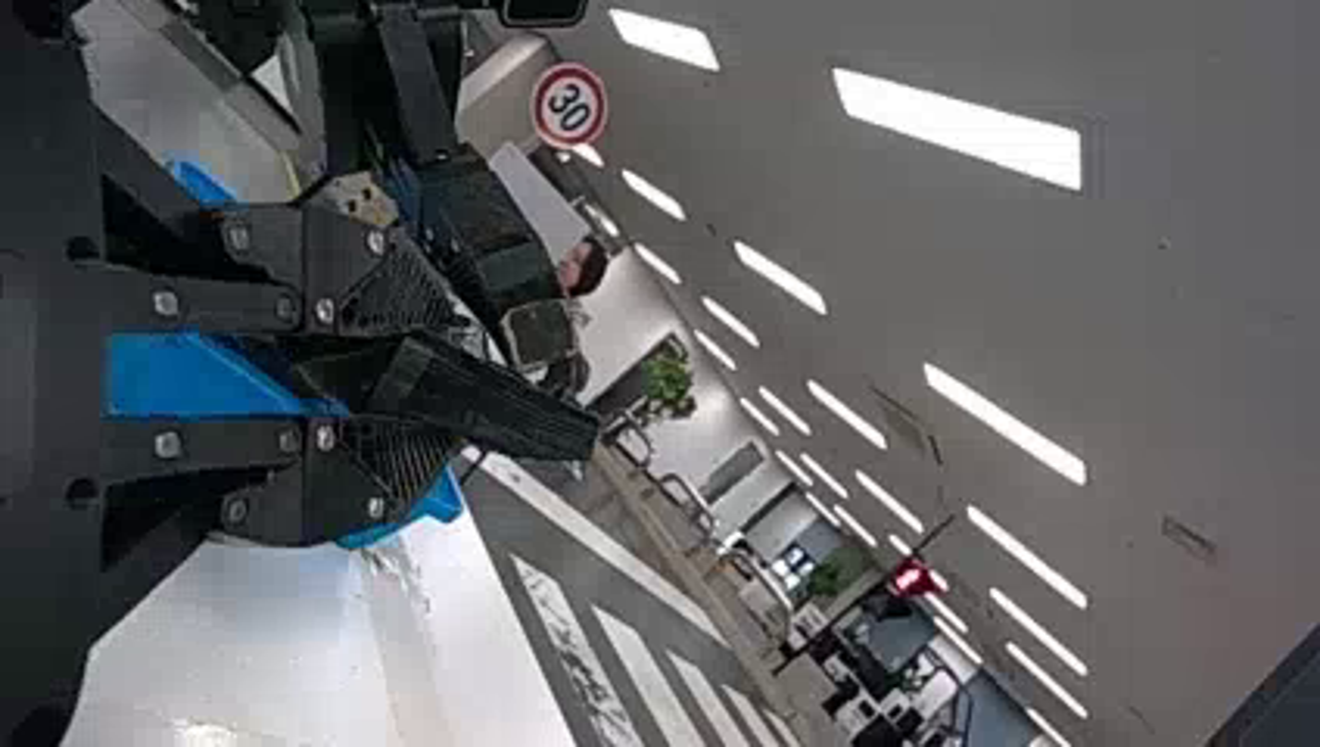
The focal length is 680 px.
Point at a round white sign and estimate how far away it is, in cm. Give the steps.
Pixel: (571, 104)
Opposite edges: (530, 105), (605, 105)
Span in the image = 605 - 530 = 75 px
Real span ≈ 41.6 cm
Distance = focal length × real span / span in the image = 680 × 41.6 / 75 = 377.2 cm
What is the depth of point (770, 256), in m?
5.698
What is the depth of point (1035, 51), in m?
2.249
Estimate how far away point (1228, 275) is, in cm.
225.3
